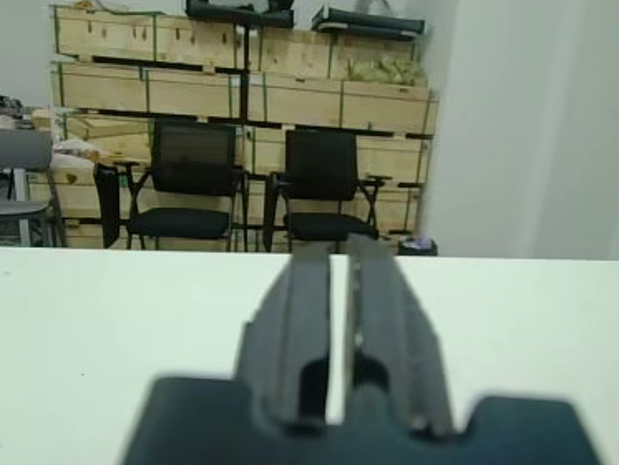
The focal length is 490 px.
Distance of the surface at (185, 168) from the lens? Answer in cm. 262.6 cm
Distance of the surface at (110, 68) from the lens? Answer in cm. 274.0 cm
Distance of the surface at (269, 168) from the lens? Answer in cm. 282.4 cm
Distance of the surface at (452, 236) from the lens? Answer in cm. 275.4 cm
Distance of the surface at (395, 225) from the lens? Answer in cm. 292.3 cm
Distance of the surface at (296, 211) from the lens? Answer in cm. 274.6 cm
